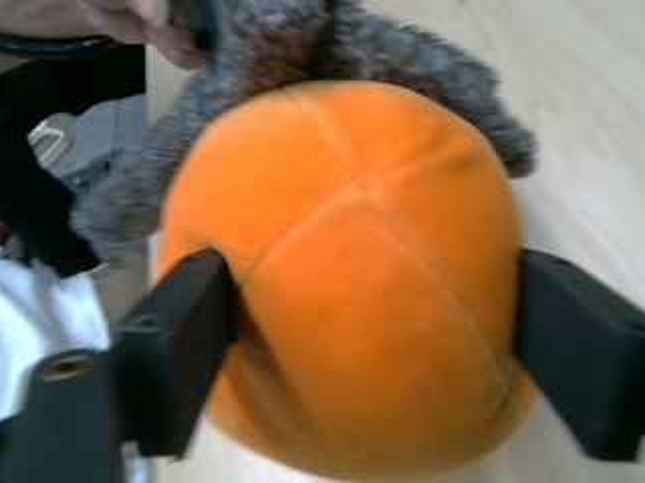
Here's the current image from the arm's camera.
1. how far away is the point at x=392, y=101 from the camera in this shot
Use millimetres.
94 millimeters
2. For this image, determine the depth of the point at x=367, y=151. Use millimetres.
88 millimeters
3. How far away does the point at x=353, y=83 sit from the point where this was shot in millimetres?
116 millimeters
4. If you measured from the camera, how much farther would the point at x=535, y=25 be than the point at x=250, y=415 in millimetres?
203 millimeters
